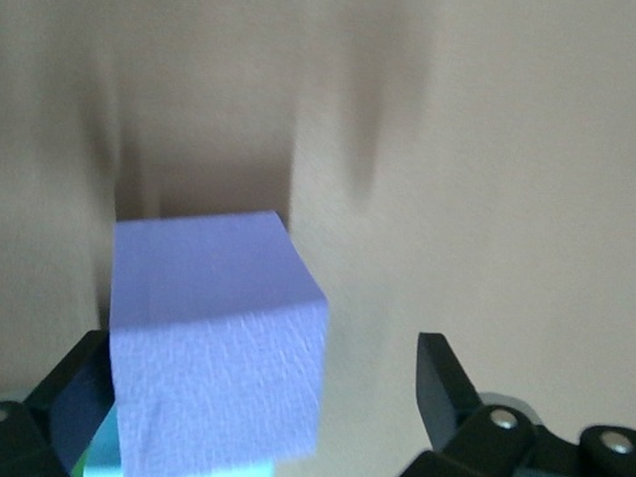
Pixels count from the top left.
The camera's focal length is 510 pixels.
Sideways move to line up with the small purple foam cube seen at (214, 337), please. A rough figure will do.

1 cm to the left.

